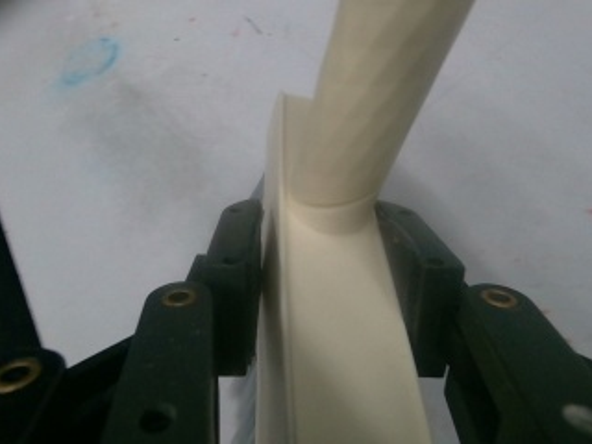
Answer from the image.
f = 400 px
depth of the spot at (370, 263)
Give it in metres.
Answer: Around 0.089 metres.
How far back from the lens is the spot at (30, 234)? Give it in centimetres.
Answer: Around 24.0 centimetres.
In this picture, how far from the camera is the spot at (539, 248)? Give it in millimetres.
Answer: Around 162 millimetres.
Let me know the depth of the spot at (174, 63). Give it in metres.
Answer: Around 0.268 metres.
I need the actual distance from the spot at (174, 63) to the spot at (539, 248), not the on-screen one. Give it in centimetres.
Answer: Around 23.9 centimetres.
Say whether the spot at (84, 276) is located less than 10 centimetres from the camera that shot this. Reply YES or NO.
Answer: NO.
